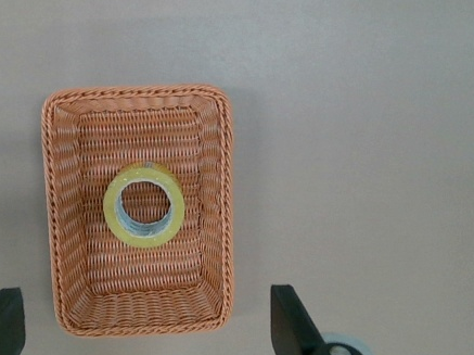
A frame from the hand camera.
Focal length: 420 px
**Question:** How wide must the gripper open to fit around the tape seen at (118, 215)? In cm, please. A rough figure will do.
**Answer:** Just about 11 centimeters.

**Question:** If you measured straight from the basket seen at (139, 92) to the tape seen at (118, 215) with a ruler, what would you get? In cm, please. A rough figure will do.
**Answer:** It's about 17 centimeters.

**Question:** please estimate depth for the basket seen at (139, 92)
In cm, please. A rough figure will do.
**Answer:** It's 55 centimeters away.

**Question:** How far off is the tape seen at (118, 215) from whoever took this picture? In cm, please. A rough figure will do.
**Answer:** Roughly 58 centimeters.

